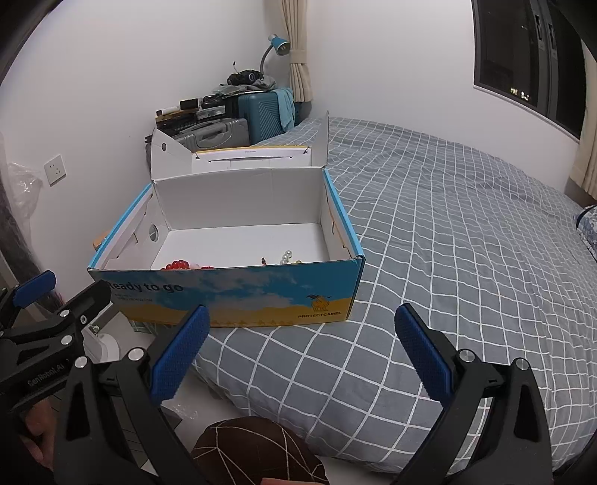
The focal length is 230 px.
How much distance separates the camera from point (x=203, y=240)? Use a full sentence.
Seen from the camera, point (x=203, y=240) lies at a depth of 41.2 centimeters.

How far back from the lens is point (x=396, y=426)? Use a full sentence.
Point (x=396, y=426) lies at roughly 17.5 centimeters from the camera.

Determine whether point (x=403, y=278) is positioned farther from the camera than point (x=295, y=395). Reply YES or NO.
YES.

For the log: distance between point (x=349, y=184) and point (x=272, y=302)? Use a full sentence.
The distance of point (x=349, y=184) from point (x=272, y=302) is about 48.8 centimeters.

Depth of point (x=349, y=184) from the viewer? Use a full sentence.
Along the camera's viewing axis, point (x=349, y=184) is 64.3 centimeters out.

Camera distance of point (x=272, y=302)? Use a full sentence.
Seen from the camera, point (x=272, y=302) lies at a depth of 24.9 centimeters.

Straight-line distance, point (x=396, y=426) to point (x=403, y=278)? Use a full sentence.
The 3D distance between point (x=396, y=426) and point (x=403, y=278) comes to 23.2 centimeters.

